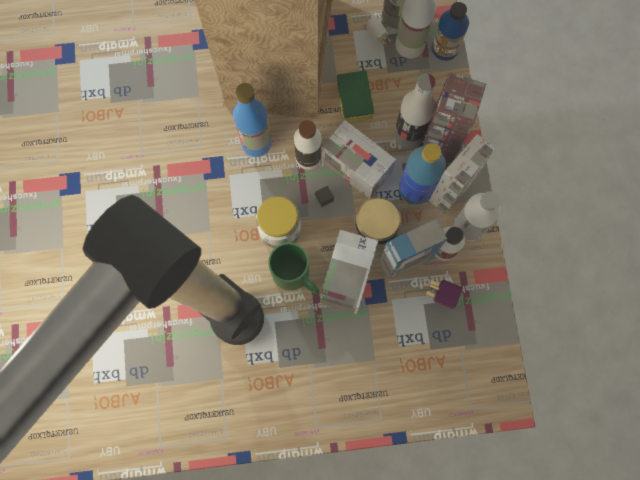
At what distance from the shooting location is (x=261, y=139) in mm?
1313

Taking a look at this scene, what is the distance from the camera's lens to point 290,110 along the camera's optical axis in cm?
138.3

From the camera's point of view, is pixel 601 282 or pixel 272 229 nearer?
pixel 272 229

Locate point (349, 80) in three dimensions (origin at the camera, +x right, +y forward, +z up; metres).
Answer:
(0.058, 1.396, 0.313)

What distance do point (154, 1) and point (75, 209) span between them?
464mm

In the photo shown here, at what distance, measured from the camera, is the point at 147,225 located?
64.2 centimetres

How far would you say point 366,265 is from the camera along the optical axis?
126.1cm

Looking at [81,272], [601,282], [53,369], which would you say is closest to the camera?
[53,369]

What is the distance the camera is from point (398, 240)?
1.184 metres

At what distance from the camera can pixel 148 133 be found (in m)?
1.401

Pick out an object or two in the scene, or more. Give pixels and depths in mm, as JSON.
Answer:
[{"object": "cube", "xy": [324, 196], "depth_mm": 1344}, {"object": "box", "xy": [454, 114], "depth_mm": 1197}]

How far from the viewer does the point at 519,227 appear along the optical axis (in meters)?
2.103

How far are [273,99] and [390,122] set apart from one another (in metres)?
0.239

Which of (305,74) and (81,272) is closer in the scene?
(305,74)

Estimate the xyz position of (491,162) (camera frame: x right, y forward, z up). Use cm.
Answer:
(51.8, 215.1, 23.4)

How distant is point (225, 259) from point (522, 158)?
1.169m

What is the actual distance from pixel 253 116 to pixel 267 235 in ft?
0.688

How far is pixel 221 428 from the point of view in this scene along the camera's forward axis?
4.164 ft
